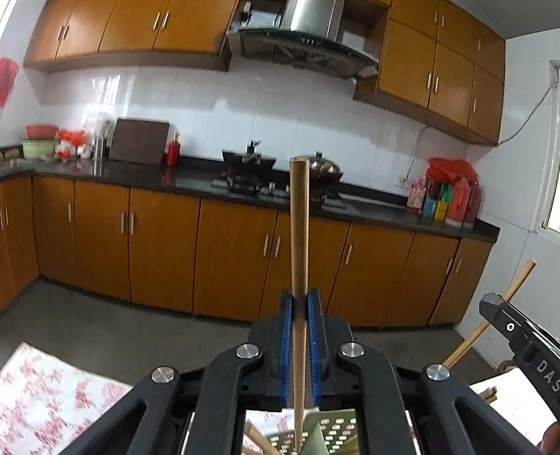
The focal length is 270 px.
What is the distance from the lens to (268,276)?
142.1 cm

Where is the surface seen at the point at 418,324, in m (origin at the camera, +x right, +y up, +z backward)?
(0.961, -0.684, -1.655)

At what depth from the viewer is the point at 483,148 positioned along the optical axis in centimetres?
169.4

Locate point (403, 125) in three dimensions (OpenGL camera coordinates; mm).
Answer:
(918, 772, -1809)

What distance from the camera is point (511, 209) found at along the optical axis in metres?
1.40

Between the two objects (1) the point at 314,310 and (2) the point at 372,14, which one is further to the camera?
(2) the point at 372,14

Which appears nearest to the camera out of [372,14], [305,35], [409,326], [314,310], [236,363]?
[236,363]

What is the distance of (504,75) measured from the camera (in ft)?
4.46

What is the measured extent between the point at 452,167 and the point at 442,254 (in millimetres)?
738

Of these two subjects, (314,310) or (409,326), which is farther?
(409,326)

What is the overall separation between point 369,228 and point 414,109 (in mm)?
880

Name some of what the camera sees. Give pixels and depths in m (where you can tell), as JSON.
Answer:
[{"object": "red-flowered white cloth", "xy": [30, 409]}, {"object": "wooden chopstick", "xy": [299, 225], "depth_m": 0.102}, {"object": "pale green perforated utensil holder", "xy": [336, 432], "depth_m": 0.245}]

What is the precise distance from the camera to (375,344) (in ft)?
5.01

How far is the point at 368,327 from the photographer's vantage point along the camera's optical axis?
168.0 centimetres

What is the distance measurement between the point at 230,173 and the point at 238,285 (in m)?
0.65

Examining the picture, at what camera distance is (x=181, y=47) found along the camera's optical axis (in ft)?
3.95

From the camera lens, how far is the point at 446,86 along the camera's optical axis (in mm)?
1384

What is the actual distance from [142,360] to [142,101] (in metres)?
1.61
